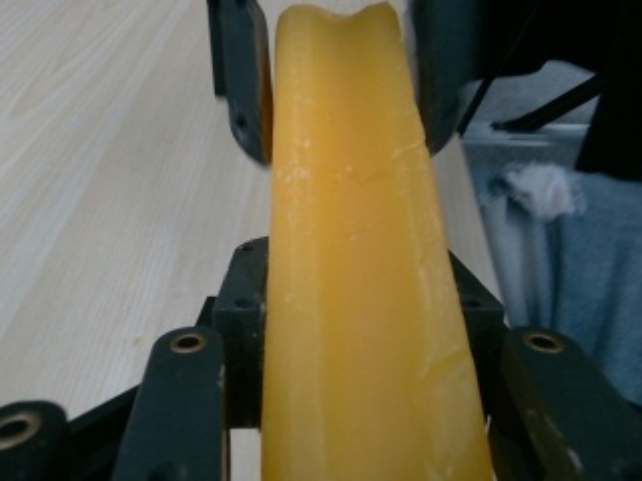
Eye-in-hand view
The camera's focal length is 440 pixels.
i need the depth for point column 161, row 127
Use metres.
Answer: 0.248
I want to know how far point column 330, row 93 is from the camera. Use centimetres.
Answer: 9.8
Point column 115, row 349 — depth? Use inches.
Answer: 6.1
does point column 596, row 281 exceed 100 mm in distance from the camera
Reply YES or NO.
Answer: YES
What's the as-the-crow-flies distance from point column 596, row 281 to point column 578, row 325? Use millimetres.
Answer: 29
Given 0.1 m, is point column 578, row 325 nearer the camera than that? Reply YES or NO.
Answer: NO
